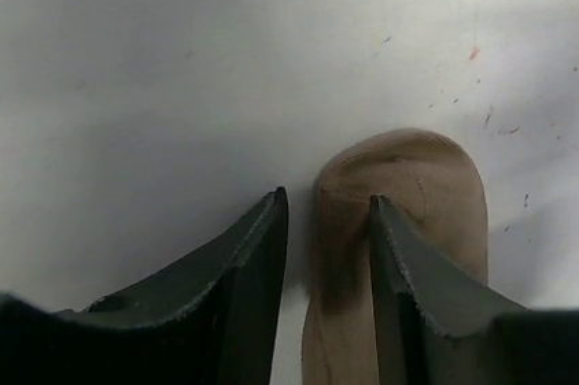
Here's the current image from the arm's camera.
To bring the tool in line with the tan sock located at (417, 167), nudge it right.
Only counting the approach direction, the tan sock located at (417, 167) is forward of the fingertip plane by 2.4 cm.
